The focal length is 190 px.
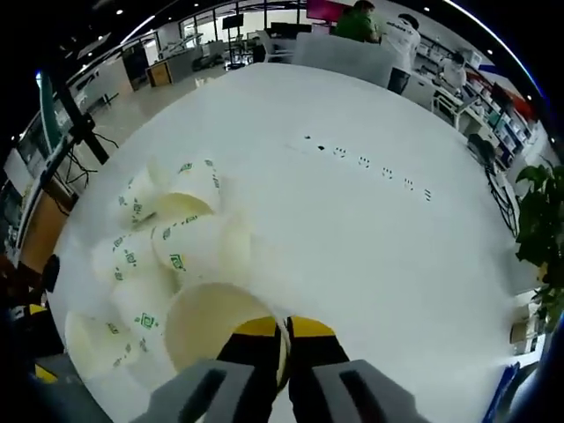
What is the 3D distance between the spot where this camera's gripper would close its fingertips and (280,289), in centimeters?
5.5

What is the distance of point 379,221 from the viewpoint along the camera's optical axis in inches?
8.61

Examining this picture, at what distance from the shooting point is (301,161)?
26.7cm

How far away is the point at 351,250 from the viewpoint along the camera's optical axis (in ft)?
0.66

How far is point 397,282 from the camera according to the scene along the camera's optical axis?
180 mm

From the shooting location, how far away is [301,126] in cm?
31.8

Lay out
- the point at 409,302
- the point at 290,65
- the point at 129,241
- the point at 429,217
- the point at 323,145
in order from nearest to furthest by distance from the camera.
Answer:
the point at 129,241
the point at 409,302
the point at 429,217
the point at 323,145
the point at 290,65

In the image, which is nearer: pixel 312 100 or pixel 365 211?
pixel 365 211

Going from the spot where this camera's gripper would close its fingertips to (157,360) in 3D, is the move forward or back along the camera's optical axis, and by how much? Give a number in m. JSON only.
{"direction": "back", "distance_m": 0.032}

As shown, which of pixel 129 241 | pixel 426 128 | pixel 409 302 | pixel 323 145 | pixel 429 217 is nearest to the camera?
pixel 129 241

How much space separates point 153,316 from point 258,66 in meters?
0.92

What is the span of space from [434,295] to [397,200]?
5.81 inches

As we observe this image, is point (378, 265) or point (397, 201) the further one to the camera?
point (397, 201)

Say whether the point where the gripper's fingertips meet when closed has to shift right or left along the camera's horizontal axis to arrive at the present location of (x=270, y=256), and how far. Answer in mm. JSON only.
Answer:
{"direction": "left", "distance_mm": 25}

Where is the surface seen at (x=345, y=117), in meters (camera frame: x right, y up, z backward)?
(0.141, 0.238, -0.345)

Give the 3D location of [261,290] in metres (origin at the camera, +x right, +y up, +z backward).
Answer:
(-0.022, -0.067, -0.180)

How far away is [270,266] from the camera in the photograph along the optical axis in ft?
0.63

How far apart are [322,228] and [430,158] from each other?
0.34 metres

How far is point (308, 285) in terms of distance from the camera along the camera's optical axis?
18.2 centimetres

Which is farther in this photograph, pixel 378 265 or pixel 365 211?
pixel 365 211

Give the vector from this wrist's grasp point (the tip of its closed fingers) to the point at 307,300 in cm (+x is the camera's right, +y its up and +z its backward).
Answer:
(1.4, -2.1, -4.7)

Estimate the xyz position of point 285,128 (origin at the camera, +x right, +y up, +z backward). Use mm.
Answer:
(5, 180, -313)

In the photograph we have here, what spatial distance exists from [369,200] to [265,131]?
8.49 inches

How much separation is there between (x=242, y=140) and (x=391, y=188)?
0.850 feet

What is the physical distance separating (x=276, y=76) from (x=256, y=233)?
0.61 m

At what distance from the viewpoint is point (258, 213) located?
0.22 meters

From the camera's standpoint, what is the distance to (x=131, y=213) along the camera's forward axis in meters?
0.18
